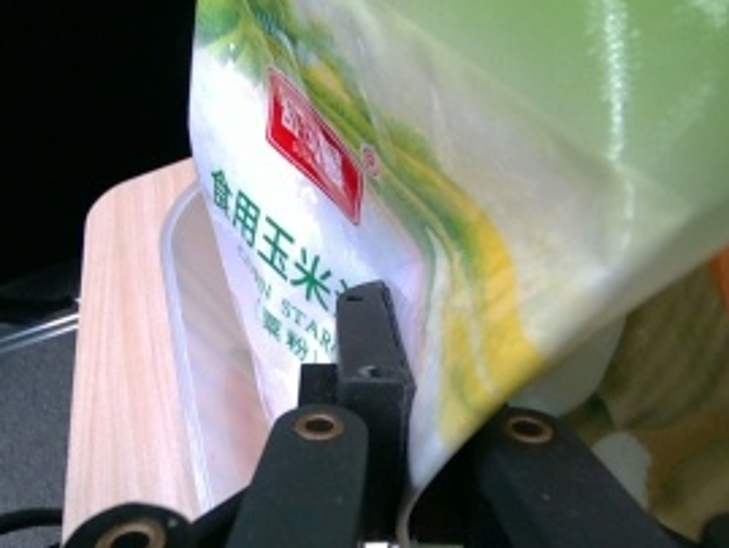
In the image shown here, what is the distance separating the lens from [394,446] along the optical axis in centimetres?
8.1

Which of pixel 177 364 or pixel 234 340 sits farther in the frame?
pixel 234 340

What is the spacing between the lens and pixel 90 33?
754 millimetres

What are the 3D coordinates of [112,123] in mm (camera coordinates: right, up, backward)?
(-375, 224, -859)

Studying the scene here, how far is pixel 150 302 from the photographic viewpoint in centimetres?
28.4

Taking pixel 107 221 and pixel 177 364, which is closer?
pixel 177 364

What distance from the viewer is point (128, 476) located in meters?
0.232

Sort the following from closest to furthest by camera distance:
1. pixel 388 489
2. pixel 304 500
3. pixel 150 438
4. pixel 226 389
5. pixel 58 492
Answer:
pixel 304 500
pixel 388 489
pixel 226 389
pixel 150 438
pixel 58 492

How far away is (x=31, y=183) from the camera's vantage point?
2.964 ft

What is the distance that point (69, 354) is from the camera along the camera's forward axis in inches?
44.25

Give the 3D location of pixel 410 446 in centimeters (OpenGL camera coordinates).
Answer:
(0.6, -2.3, -8.0)

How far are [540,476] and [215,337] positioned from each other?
0.418 feet

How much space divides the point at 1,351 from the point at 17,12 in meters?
0.737

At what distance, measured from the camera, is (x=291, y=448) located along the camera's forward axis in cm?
6.6

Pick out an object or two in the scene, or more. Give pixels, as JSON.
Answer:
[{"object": "bag", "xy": [462, 166]}]

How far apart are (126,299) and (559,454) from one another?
263 millimetres

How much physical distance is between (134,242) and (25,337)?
1.049 metres

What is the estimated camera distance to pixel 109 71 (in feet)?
2.622
